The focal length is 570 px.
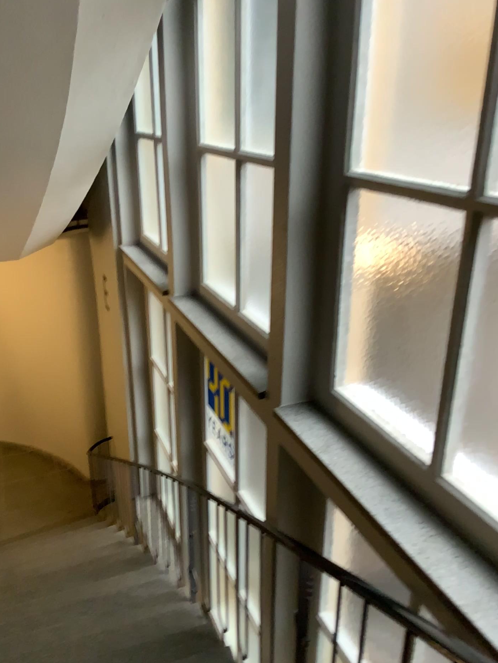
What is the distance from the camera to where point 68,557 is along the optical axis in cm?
493

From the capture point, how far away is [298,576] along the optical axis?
2.41 metres

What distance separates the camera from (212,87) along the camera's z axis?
3.46 m

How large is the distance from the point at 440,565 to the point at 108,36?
7.79 ft

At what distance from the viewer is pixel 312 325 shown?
2.35m

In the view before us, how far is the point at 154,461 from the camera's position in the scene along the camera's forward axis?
493cm

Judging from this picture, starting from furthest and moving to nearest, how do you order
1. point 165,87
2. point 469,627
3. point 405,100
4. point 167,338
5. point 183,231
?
point 167,338
point 183,231
point 165,87
point 405,100
point 469,627

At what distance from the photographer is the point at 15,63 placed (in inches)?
93.0

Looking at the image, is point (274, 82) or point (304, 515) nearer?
point (274, 82)

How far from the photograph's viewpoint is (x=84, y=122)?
306 centimetres

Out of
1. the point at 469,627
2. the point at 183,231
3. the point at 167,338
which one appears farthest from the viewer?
the point at 167,338

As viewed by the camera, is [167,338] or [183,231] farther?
[167,338]

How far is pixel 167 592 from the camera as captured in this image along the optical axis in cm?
393

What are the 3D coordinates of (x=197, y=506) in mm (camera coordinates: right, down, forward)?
(-388, 1312, 4267)

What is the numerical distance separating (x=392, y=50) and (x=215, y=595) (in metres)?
3.00

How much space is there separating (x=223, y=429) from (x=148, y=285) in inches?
53.9

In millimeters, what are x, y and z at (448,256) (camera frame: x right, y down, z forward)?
(570, -216, 1620)

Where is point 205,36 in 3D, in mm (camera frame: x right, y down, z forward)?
(-258, -1736, 3312)

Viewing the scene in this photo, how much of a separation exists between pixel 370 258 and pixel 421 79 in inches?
25.6

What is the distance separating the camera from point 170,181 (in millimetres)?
3648

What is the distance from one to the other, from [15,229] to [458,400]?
3.87 metres

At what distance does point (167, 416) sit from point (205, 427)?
0.58m

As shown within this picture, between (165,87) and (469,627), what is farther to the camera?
(165,87)
